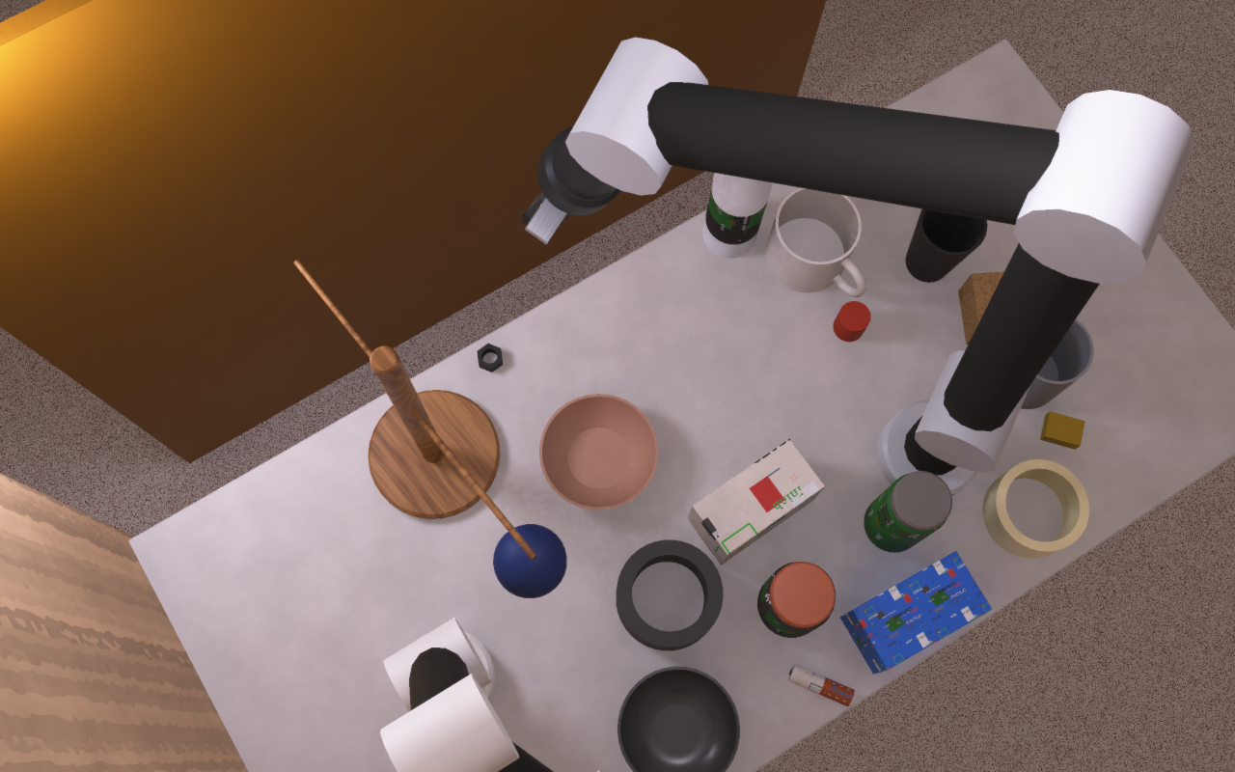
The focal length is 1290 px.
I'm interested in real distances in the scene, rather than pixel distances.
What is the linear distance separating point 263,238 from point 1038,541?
0.963 meters

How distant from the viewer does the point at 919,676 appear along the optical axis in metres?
2.009

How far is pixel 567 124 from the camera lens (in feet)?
5.817

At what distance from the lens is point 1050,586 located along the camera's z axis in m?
2.051

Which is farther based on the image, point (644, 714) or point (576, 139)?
point (644, 714)

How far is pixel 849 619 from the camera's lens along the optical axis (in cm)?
129.2

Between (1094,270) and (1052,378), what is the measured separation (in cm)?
64.1

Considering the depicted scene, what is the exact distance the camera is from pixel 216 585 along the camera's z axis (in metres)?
1.327

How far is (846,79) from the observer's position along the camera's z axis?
7.527 ft

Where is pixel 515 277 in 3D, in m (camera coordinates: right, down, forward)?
(-0.172, -0.183, 2.174)

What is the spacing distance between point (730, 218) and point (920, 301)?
250mm

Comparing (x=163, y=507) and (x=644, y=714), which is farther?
(x=163, y=507)

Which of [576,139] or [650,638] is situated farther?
[650,638]

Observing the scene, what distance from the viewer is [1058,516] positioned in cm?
136.1

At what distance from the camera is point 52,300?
4.702ft

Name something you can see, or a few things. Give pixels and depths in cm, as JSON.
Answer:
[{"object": "battery", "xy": [821, 685], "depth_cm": 129.2}]

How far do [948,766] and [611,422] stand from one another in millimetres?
959

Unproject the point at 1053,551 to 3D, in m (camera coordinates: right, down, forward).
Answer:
(0.442, 0.168, 1.306)
